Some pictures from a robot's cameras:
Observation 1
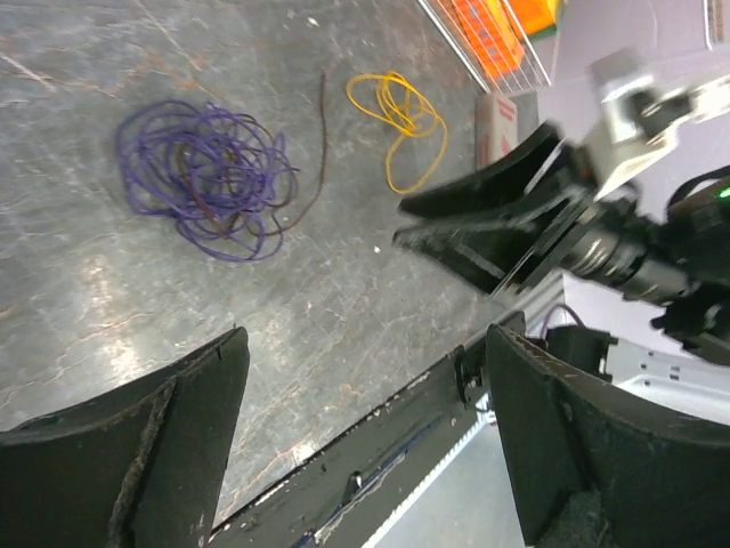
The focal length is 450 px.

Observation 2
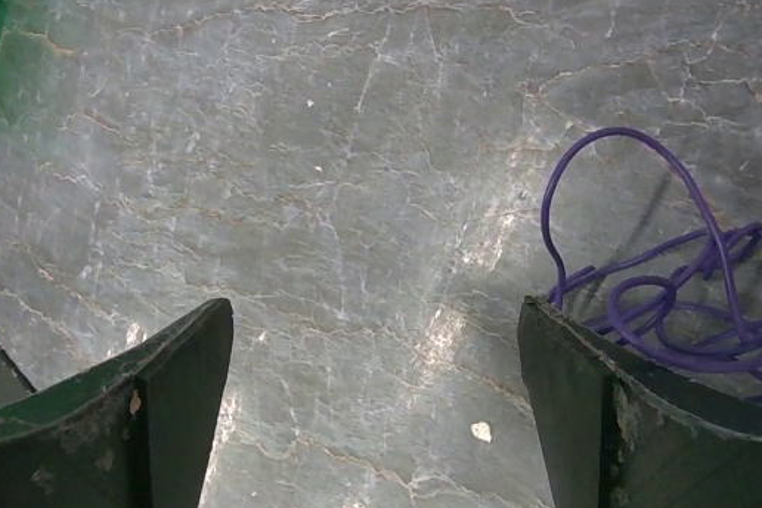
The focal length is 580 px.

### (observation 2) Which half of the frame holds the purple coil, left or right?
Right

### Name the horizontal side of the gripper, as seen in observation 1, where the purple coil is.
Left

